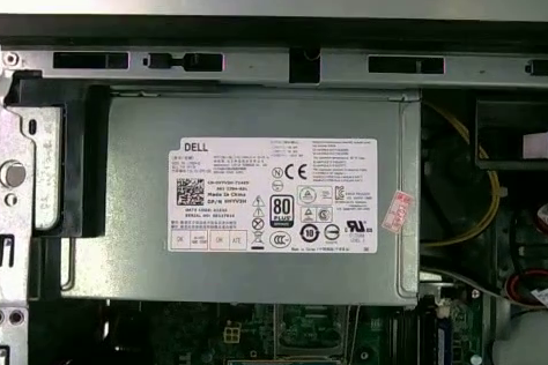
width of the power supply, in inches?
3.1 inches
Longest visible extent of the power supply, in inches?
4.6 inches
